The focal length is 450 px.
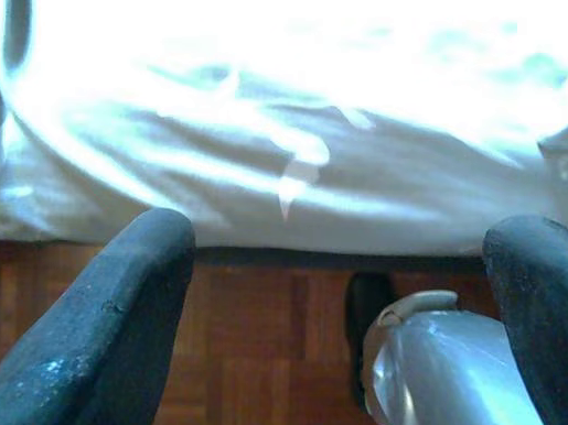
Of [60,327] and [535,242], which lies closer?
[60,327]

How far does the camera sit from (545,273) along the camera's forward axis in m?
0.08

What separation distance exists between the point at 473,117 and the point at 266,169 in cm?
10.3

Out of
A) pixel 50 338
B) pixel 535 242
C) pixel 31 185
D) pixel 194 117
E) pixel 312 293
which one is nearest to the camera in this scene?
pixel 50 338

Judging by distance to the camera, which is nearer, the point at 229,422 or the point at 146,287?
the point at 146,287

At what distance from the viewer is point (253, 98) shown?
8.45 inches

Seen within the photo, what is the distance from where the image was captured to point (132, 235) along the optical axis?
8.5 cm

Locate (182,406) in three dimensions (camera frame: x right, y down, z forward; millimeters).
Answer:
(-161, 310, 719)

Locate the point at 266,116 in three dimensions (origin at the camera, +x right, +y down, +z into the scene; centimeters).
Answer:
(-0.8, -4.7, 21.6)

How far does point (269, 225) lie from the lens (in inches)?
9.64

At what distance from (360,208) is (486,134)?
2.79 inches

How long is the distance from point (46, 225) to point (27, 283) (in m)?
0.53

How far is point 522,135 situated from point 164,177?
0.18m

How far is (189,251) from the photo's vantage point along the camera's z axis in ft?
0.32

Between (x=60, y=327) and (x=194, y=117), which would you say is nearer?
(x=60, y=327)

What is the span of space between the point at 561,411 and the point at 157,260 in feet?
0.24

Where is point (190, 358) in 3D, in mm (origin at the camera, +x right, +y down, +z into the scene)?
(-147, 231, 713)

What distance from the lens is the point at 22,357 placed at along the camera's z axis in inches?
2.33

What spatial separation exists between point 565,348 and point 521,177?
0.549 feet

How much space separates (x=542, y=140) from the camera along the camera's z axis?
205 millimetres

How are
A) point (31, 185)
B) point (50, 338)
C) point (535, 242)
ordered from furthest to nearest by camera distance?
1. point (31, 185)
2. point (535, 242)
3. point (50, 338)

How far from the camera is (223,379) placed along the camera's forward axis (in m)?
0.71

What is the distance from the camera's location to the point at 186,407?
719 millimetres
